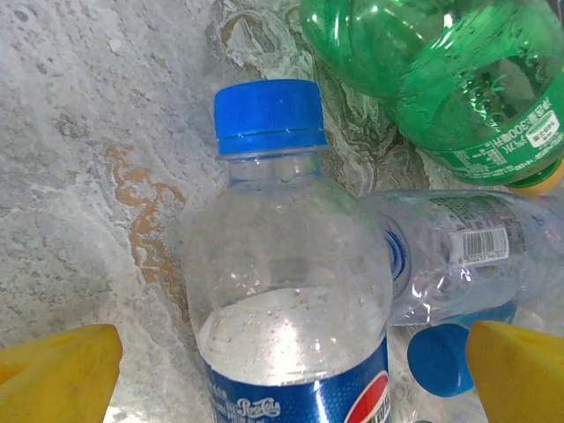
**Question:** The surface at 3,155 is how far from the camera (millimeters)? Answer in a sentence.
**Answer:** The surface at 3,155 is at a depth of 86 mm.

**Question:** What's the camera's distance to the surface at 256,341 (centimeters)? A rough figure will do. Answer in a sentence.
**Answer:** The range from the camera to the surface at 256,341 is 8 cm.

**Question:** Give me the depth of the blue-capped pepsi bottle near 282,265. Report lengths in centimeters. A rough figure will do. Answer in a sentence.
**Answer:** The camera is separated from the blue-capped pepsi bottle near 282,265 by 8 cm.

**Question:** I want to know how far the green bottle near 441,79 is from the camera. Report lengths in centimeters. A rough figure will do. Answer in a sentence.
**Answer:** Relative to the camera, the green bottle near 441,79 sits at a depth of 10 cm.

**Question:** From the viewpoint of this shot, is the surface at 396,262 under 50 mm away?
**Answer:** no

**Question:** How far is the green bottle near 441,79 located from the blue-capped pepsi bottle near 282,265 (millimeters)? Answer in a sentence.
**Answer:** In the real scene, the green bottle near 441,79 and the blue-capped pepsi bottle near 282,265 are separated by 72 mm, point to point.

